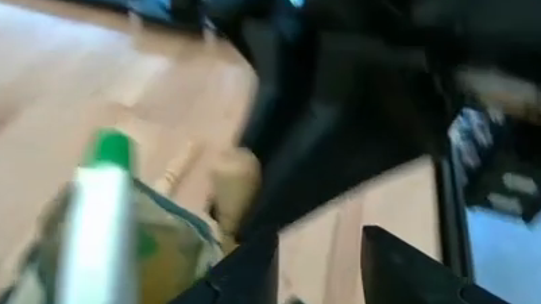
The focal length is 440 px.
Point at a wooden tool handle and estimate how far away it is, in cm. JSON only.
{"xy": [236, 176], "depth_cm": 15.1}
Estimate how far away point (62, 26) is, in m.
0.571
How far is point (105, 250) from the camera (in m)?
0.123
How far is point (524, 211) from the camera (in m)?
0.662
